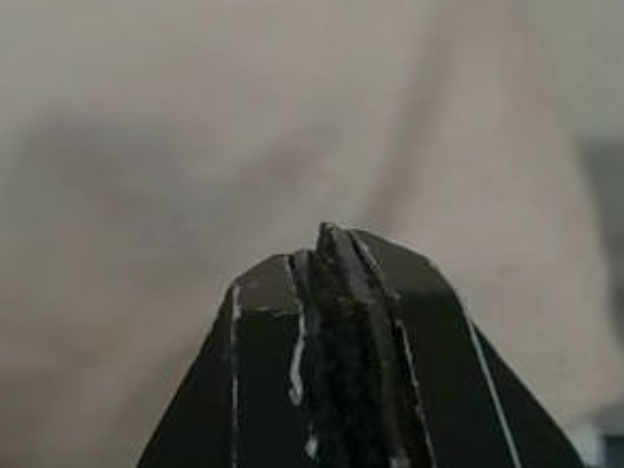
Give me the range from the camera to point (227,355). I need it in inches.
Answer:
Approx. 3.0 inches.
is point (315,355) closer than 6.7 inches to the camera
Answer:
Yep.
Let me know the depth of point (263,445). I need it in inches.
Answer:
Approx. 2.6 inches.
